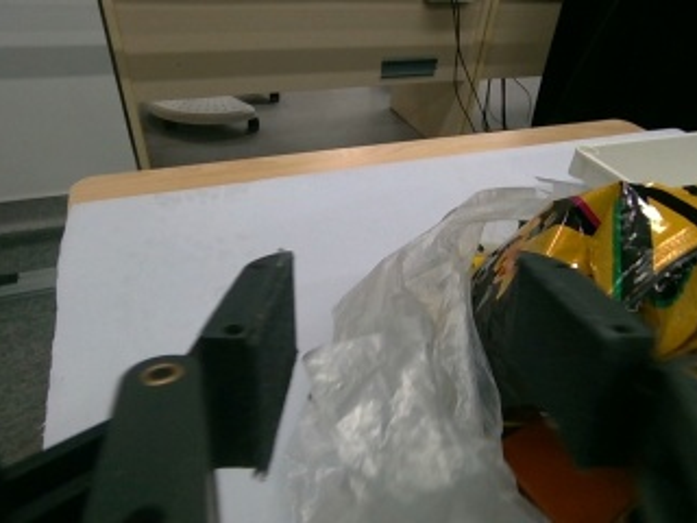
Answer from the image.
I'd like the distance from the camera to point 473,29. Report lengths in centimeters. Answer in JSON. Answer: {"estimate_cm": 155.8}
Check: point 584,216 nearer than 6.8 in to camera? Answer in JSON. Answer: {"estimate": true}
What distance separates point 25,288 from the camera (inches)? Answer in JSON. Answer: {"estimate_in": 45.9}
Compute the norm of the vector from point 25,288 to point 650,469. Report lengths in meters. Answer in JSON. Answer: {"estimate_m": 1.385}
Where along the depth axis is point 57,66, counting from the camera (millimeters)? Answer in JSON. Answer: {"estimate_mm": 1173}
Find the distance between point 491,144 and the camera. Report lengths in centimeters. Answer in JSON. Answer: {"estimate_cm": 61.4}
